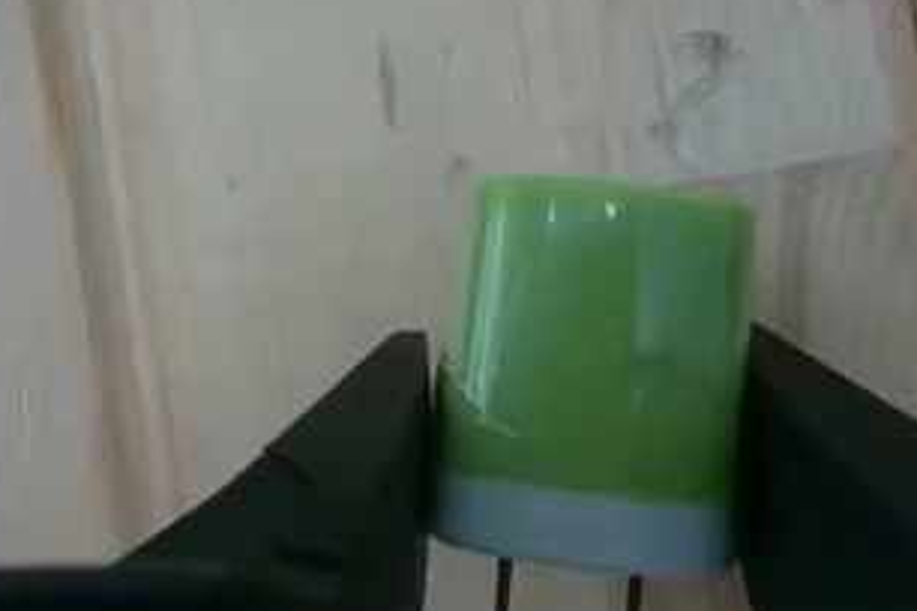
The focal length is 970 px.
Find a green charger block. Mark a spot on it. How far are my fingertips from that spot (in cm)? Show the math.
Where the fingertips would meet: pixel (584, 364), depth ≈ 11.0 cm
Green charger block: pixel (594, 369), depth ≈ 8.2 cm
Forward = object depth - fingertip depth = 8.2 - 11.0 = -2.8 cm
Right of the fingertips ≈ -0.2 cm
Down from the fingertips ≈ -0.4 cm
Distance = √(forward² + right² + down²) = √((-2.8)² + (-0.2)² + (-0.4)²) = 2.8 cm
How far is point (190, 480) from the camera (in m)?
0.113
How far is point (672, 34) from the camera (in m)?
0.115
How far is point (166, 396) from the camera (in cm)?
11.4
